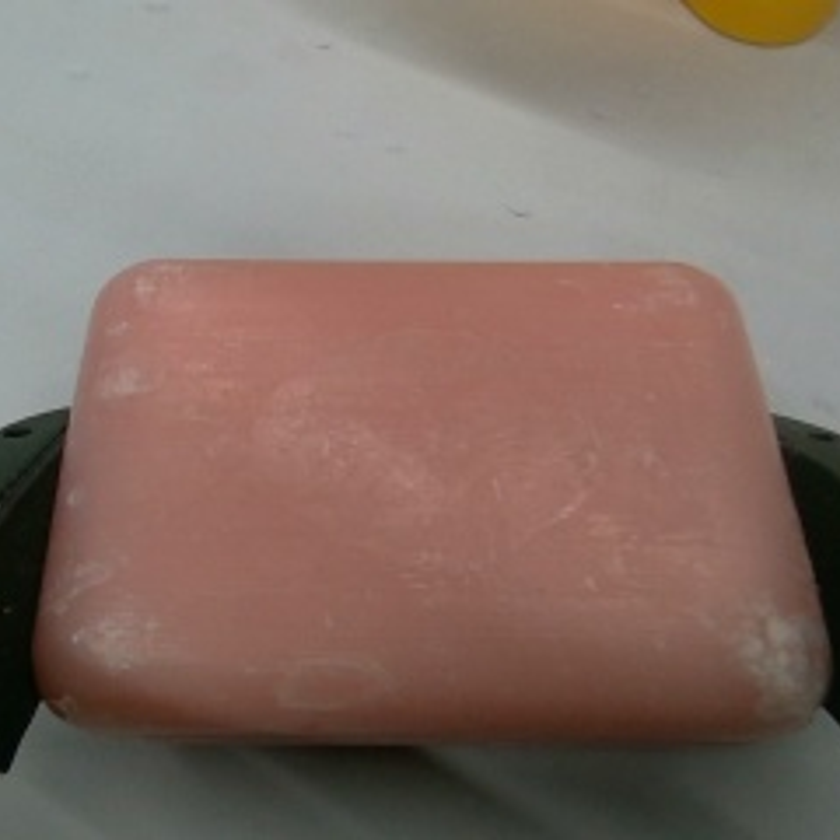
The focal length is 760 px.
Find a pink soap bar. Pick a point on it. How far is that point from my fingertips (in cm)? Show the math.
Where the fingertips would meet: at (401, 463), depth ≈ 11.2 cm
Pink soap bar: at (428, 530), depth ≈ 6.9 cm
Ahead = object depth − fingertip depth = 6.9 − 11.2 = -4.3 cm
Right of the fingertips ≈ -0.1 cm
Down from the fingertips ≈ 0.3 cm
Straight-line distance = √(ahead² + right² + down²) = √((-4.3)² + (-0.1)² + 0.3²) = 4.3 cm
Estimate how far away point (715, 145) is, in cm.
13.2
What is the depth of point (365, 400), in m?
0.07
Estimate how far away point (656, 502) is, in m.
0.07
